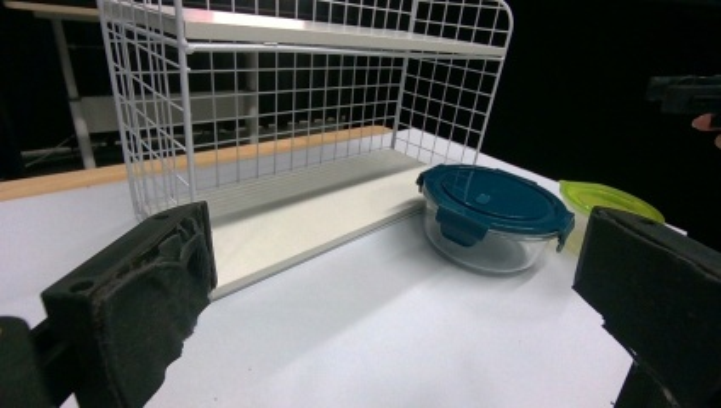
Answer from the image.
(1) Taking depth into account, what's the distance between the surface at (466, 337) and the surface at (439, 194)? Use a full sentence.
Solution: A straight line from the surface at (466, 337) to the surface at (439, 194) would be 141 mm long.
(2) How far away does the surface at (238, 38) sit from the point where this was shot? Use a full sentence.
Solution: The surface at (238, 38) lies at roughly 221 mm from the camera.
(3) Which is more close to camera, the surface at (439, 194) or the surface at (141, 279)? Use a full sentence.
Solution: Of the surface at (141, 279) and the surface at (439, 194), the one nearer the lens is the surface at (141, 279).
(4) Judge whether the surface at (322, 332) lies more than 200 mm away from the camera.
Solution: Yes.
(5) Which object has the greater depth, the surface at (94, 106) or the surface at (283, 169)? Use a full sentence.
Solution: Depth comparison of the surface at (94, 106) and the surface at (283, 169): the farther is the surface at (94, 106).
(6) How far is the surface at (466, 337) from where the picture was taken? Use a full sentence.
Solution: The camera's distance to the surface at (466, 337) comes out to 289 mm.
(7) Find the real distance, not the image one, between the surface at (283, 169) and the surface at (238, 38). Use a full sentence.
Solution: The surface at (283, 169) and the surface at (238, 38) are 315 mm apart.
